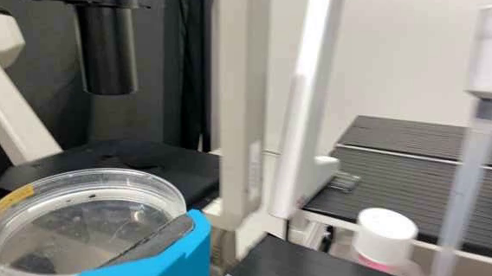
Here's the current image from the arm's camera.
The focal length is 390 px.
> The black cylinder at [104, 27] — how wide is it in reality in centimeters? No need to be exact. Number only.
4
